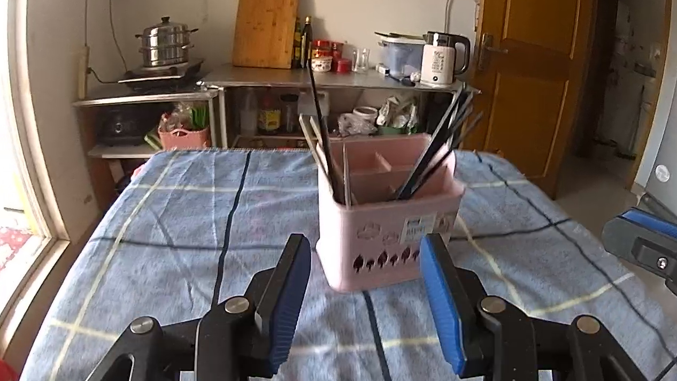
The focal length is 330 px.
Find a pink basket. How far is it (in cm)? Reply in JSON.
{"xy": [367, 246], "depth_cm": 33.0}
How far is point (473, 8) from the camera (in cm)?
170.7
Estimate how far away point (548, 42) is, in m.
1.487
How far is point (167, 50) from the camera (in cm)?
119.3
